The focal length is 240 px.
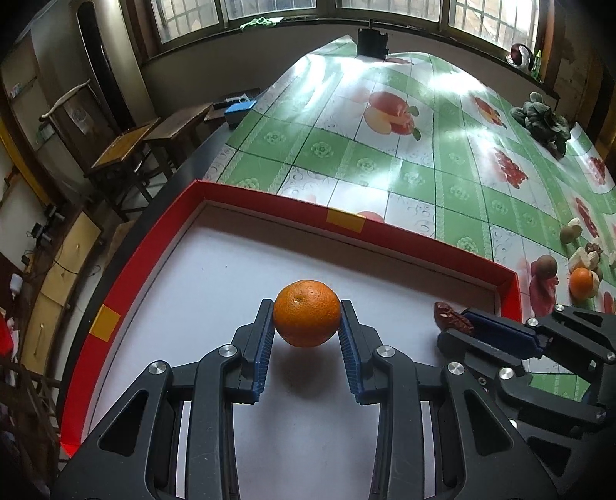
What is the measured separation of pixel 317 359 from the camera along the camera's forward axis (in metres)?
0.125

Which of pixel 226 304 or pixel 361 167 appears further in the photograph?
pixel 361 167

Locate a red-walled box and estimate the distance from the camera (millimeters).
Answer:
[423, 244], 143 millimeters

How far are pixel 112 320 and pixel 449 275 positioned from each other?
247 millimetres

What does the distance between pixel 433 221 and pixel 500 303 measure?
0.092 metres

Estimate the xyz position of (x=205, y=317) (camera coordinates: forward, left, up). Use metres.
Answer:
(0.142, 0.066, -0.043)

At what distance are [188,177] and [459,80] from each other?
0.547 meters

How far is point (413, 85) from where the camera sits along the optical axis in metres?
0.275

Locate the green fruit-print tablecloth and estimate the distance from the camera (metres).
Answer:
(385,154), 0.232 metres

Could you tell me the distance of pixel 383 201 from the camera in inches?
7.81

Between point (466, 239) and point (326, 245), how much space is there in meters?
0.125

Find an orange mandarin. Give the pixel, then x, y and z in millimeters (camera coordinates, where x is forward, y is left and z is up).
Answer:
[306,318], at (101, -1, -29)

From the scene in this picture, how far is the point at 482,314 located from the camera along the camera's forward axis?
0.340 ft

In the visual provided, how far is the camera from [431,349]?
0.123 m

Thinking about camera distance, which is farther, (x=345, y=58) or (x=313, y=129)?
(x=345, y=58)

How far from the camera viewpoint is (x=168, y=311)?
5.67 inches

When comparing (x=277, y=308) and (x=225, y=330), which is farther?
(x=225, y=330)

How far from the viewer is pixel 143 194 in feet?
3.538

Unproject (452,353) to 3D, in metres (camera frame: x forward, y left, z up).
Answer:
(0.102, -0.080, -0.056)

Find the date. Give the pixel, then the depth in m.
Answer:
[452, 318], 0.112 m

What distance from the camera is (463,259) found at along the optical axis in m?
0.135

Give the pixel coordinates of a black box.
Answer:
(371, 42)
